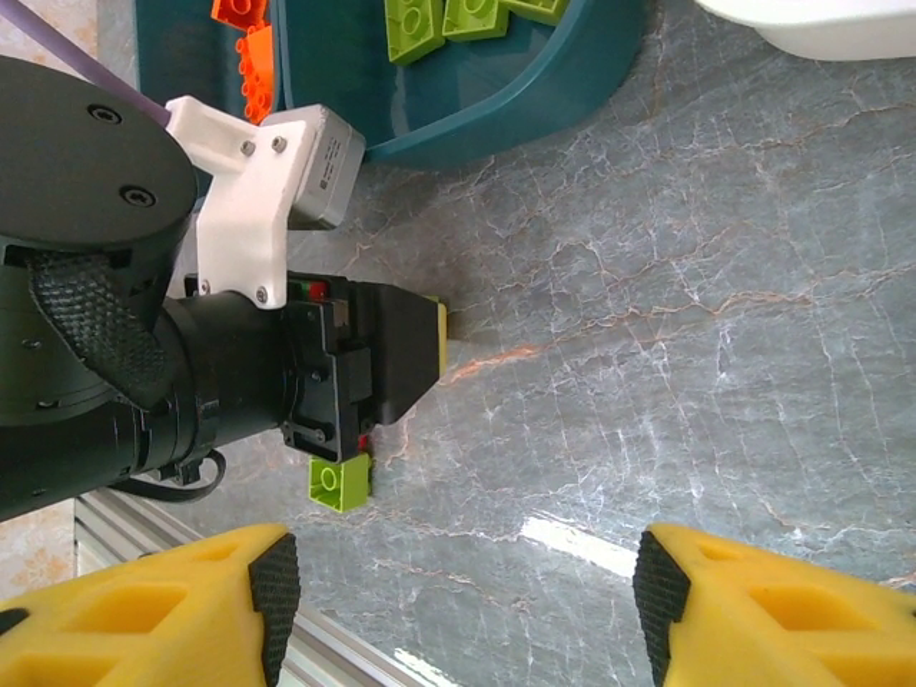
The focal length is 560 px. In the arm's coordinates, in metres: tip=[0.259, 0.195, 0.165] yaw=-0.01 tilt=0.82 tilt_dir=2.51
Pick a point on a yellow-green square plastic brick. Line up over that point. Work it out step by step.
Yellow-green square plastic brick: pixel (415, 43)
Going straight down, the gripper lands at: (729, 430)
Gap right in the image ≈ -0.141 m
Gap up in the image ≈ 0.182 m
Image right, in the arm's axes = (cos(yaw), sin(yaw)) = (cos(-0.01), sin(-0.01)) = (1.000, -0.010)
Image up, in the arm's axes = (-sin(yaw), cos(yaw)) = (0.010, 1.000)
Move = gap right × image right + gap up × image up = -0.141 × (1.000, -0.010) + 0.182 × (0.010, 1.000) = (-0.139, 0.183) m
Goal = tip + move = (0.259, 0.195) + (-0.139, 0.183) = (0.120, 0.378) m
Length of the move = √((-0.139)² + 0.183²) = 0.230 m
Lined up before moving (within 0.02 m)? 0.230 ≥ 0.02, so no
